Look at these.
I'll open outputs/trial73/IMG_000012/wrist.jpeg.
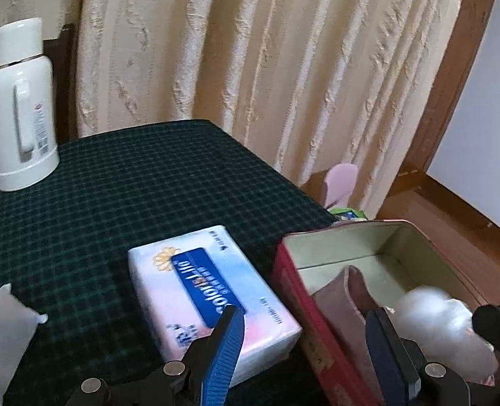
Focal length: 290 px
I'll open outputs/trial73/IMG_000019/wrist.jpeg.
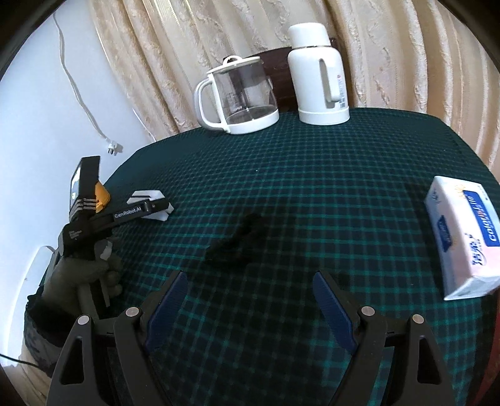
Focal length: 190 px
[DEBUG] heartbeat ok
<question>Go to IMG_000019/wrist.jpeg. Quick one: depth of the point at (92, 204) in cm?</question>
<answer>16.7</answer>
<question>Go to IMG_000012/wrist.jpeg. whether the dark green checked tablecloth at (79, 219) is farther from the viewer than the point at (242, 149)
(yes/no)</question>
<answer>no</answer>
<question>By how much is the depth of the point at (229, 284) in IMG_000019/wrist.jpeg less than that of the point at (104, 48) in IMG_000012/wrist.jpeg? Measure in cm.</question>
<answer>34.2</answer>
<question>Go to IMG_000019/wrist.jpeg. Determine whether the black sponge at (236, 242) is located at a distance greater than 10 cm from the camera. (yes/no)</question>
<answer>yes</answer>
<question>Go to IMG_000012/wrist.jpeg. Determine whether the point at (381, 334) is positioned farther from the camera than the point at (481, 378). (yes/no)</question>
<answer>no</answer>
